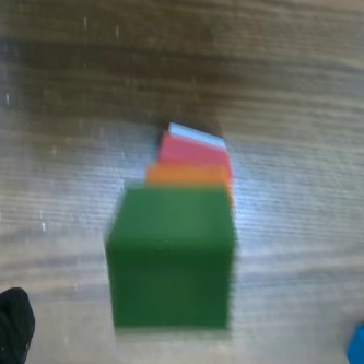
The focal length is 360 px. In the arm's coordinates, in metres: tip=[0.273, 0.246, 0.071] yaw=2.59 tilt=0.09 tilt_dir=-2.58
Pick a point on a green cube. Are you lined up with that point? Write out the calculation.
Green cube: pixel (172, 257)
Spot straight below the gripper: (201, 191)
Error right in the image ~ -0.007 m
Error up in the image ~ 0.027 m, after correcting for the viewing angle (in raw pixels, the point is below the landing spot)
Image right, in the arm's axes = (cos(yaw), sin(yaw)) = (cos(2.59), sin(2.59)) = (-0.852, 0.524)
Image up, in the arm's axes = (-sin(yaw), cos(yaw)) = (-0.524, -0.852)
Move = error right * image right + error up * image up = -0.007 * (-0.852, 0.524) + 0.027 * (-0.524, -0.852) = (-0.008, -0.027) m
New position = tip + move = (0.273, 0.246) + (-0.008, -0.027) = (0.265, 0.219) m
Distance to move = sqrt((-0.008)**2 + (-0.027)**2) = 0.028 m
Lined up (within 0.02 m)? 0.028 >= 0.02, so no
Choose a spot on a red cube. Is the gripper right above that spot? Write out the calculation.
Red cube: pixel (194, 144)
Spot straight below the gripper: (201, 191)
Error right in the image ~ -0.003 m
Error up in the image ~ 0.028 m
Image right, in the arm's axes = (cos(yaw), sin(yaw)) = (cos(2.59), sin(2.59)) = (-0.852, 0.524)
Image up, in the arm's axes = (-sin(yaw), cos(yaw)) = (-0.524, -0.852)
Move = error right * image right + error up * image up = -0.003 * (-0.852, 0.524) + 0.028 * (-0.524, -0.852) = (-0.012, -0.025) m
New position = tip + move = (0.273, 0.246) + (-0.012, -0.025) = (0.261, 0.221) m
Distance to move = sqrt((-0.012)**2 + (-0.025)**2) = 0.028 m
Lined up (within 0.02 m)? 0.028 >= 0.02, so no
